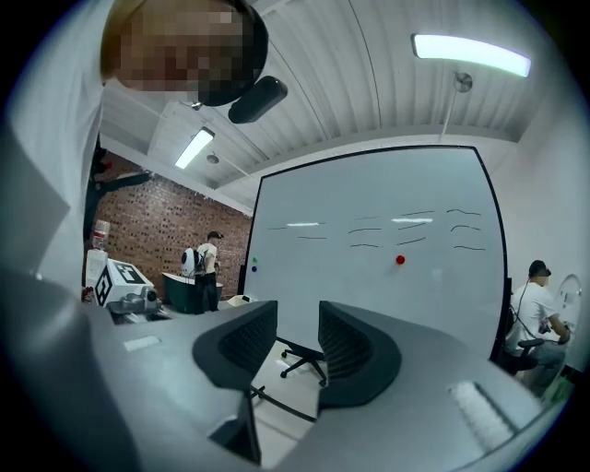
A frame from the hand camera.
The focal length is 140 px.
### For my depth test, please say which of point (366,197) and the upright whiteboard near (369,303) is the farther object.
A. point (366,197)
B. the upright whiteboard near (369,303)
A

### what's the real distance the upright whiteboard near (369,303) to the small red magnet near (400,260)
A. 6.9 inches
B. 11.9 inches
A

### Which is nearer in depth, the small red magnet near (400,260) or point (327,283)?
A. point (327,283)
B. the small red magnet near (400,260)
B

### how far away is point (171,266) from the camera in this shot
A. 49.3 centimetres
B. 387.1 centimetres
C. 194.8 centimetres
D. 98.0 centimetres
C

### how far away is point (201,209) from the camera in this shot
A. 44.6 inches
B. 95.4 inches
B

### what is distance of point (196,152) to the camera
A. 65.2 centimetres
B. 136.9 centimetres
B

